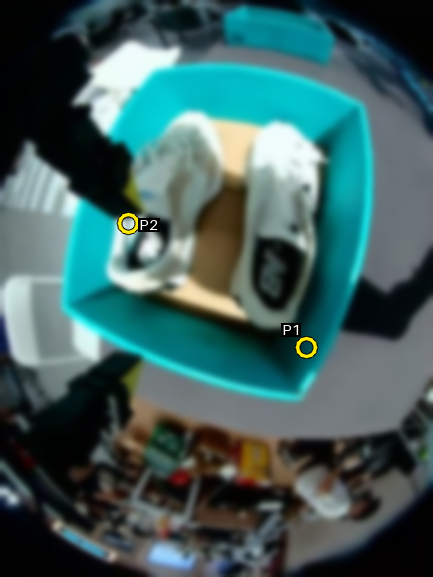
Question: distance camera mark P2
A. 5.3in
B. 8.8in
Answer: B.

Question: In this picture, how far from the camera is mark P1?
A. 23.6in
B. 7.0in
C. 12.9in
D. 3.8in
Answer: B.

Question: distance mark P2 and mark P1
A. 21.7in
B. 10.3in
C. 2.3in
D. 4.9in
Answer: B.

